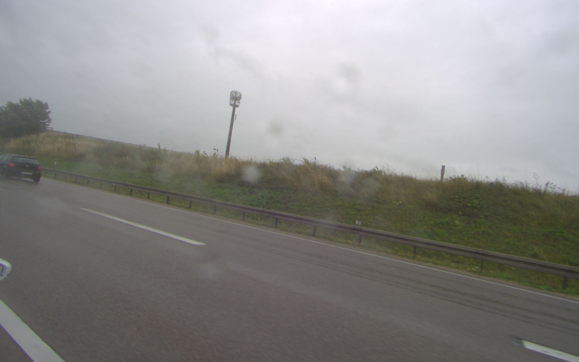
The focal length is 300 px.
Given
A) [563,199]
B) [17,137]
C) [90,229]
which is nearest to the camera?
[90,229]

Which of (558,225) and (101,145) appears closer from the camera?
(558,225)

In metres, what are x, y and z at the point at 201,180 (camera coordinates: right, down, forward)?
(-6.74, -0.65, 22.40)

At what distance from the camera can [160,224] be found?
29.5 ft

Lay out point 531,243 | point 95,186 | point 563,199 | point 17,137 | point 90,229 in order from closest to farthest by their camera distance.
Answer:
point 90,229
point 531,243
point 563,199
point 95,186
point 17,137

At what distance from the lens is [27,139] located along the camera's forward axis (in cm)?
4739

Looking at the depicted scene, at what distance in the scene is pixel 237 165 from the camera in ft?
71.9

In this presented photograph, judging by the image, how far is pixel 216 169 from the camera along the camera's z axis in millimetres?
22970

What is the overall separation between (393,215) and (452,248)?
4869 mm

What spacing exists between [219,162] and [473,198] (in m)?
17.8

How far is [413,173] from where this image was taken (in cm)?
1703

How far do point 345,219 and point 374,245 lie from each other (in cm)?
319

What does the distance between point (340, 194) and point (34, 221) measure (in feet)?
43.7

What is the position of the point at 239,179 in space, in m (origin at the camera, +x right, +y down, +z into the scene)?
(-3.57, -0.62, 20.66)

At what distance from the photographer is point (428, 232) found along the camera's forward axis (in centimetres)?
1285

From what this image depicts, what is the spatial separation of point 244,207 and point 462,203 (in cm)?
1032

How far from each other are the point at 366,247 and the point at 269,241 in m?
4.29

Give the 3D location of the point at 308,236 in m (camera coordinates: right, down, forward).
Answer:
(0.72, 1.79, 11.83)

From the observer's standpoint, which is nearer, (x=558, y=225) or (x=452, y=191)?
(x=558, y=225)

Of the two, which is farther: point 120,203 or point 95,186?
point 95,186

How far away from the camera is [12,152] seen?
4487cm

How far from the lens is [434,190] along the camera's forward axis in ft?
50.0

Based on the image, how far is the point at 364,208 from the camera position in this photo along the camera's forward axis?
15.3 metres
